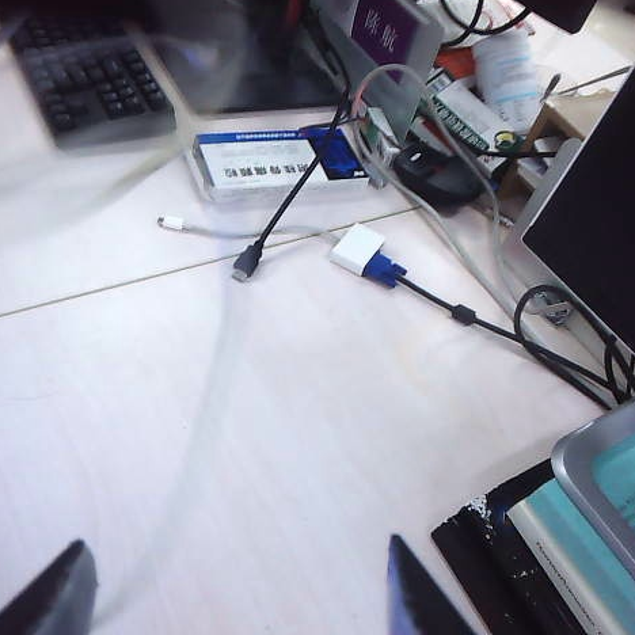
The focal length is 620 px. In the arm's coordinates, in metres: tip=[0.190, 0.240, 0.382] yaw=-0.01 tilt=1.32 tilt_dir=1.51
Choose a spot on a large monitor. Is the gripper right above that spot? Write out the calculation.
Large monitor: pixel (630, 231)
Going straight down, the gripper lands: below the image
Gap right in the image: about 0.224 m
Gap up in the image: about 0.257 m
Image right, in the arm's axes = (cos(yaw), sin(yaw)) = (cos(-0.01), sin(-0.01)) = (1.000, -0.010)
Image up, in the arm's axes = (-sin(yaw), cos(yaw)) = (0.010, 1.000)
Move = gap right * image right + gap up * image up = 0.224 * (1.000, -0.010) + 0.257 * (0.010, 1.000) = (0.227, 0.255) m
Goal = tip + move = (0.190, 0.240) + (0.227, 0.255) = (0.417, 0.495) m
Distance to move = sqrt(0.227^2 + 0.255^2) = 0.341 m
Lined up (within 0.02 m)? 0.341 >= 0.02, so no
